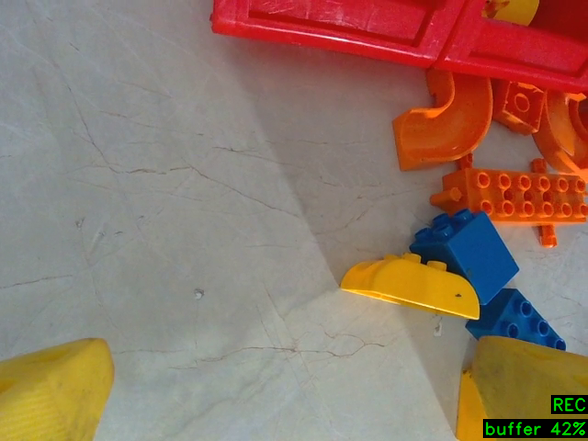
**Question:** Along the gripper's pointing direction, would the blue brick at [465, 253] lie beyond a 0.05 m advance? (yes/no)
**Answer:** yes

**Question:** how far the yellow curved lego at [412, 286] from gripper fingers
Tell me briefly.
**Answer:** Estimated at 0.095 m.

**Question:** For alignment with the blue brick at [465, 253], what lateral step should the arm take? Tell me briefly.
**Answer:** About 0.089 m right.

